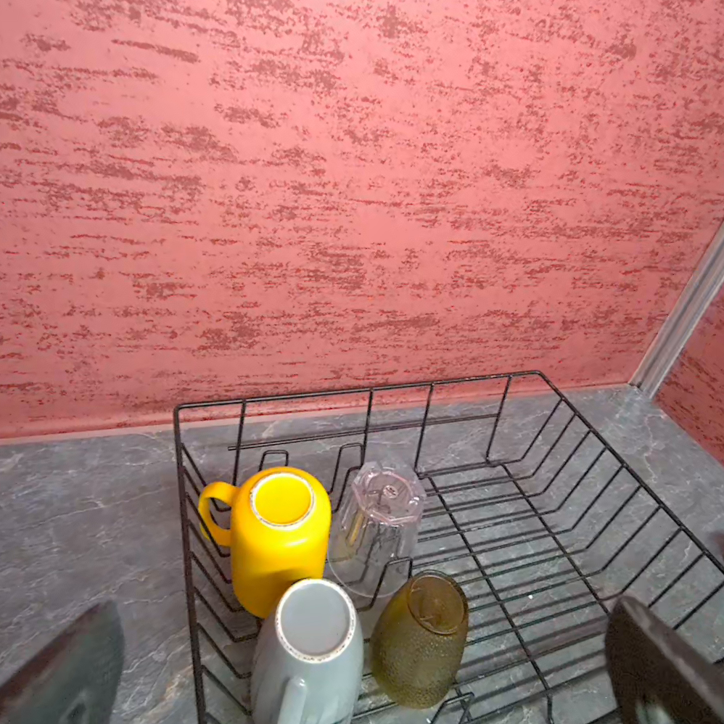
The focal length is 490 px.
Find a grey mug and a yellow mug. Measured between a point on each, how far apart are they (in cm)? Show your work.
Grey mug: at (307, 661), depth ~ 29.4 cm
Yellow mug: at (278, 537), depth ~ 36.5 cm
Offset across the image ~ 5.3 cm
Depth offset = 36.5 - 29.4 = 7.1 cm
Distance = sqrt(offset across the image**2 + depth offset**2) = sqrt(5.3**2 + 7.1**2) = 8.9 cm
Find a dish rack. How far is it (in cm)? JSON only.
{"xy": [549, 528], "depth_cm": 56.1}
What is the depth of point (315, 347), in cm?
63.2
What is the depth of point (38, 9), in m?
0.37
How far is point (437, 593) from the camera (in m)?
0.38
